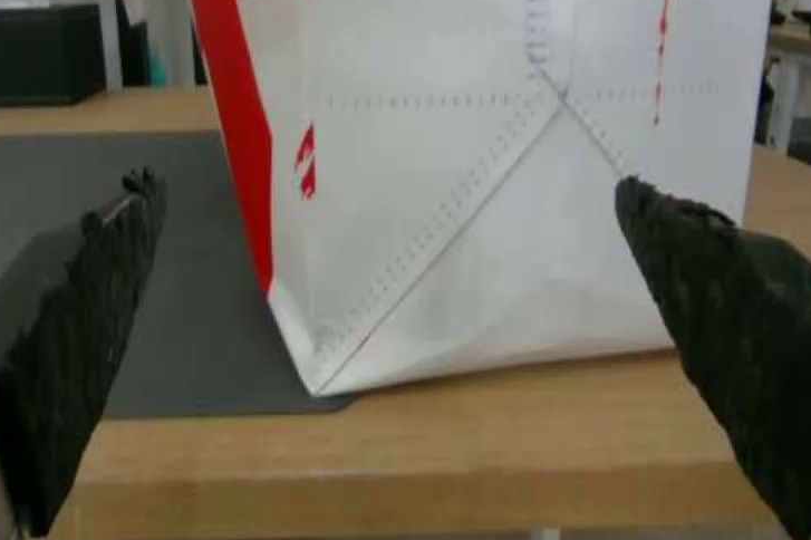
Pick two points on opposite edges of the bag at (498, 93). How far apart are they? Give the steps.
Real size ~ 22.4 cm
Edges: (213, 93), (756, 93)
Apparent size = 756 - 213 = 543 px
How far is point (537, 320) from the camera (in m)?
0.220
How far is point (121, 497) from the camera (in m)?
0.198
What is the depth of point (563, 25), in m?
0.201
